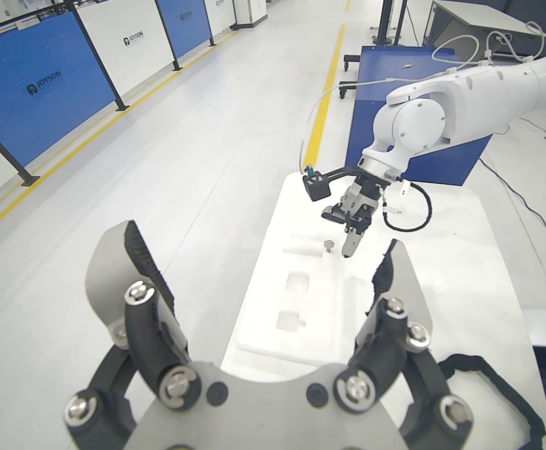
How far from the camera would you say the spot at x=55, y=73 is in m? Number only.
=> 2.12
please estimate depth for the spot at x=159, y=18
(in m) Number only.
=> 3.26
Work out how far the spot at x=100, y=167 is from the spot at x=36, y=144. (in m) Number only.
=> 0.73
Is the spot at x=100, y=167 nearer to the camera than the spot at x=97, y=81, or the other way round?
=> spot at x=100, y=167
Can you measure the spot at x=208, y=315 to the spot at x=97, y=81 in m? Number only.
=> 3.06
Is the spot at x=396, y=86 or the spot at x=36, y=144 the nearer one?
=> spot at x=396, y=86
Camera distance of the spot at x=208, y=315 in m? Number only.
=> 1.12
What distance is there between the spot at x=55, y=73 and the spot at x=396, y=86 in m? Number only.
=> 3.06
